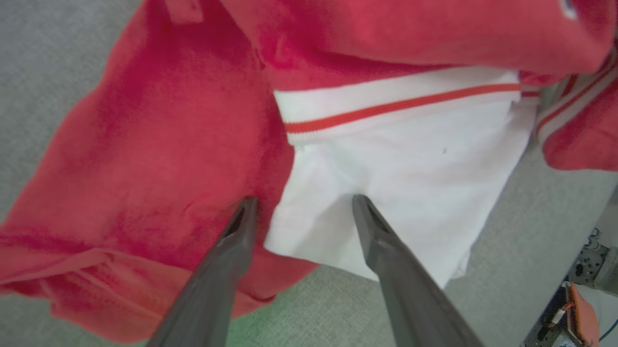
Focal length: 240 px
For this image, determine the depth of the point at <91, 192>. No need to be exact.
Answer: 10 cm
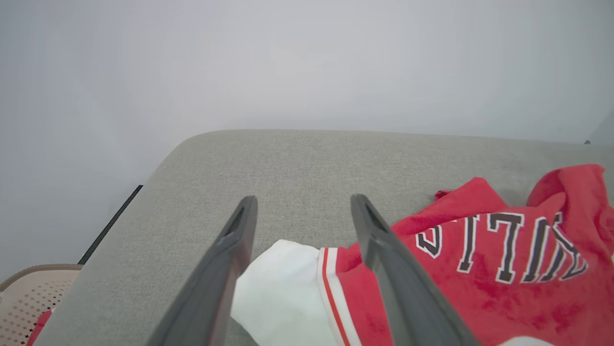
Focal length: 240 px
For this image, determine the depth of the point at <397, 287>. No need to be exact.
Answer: 7 cm
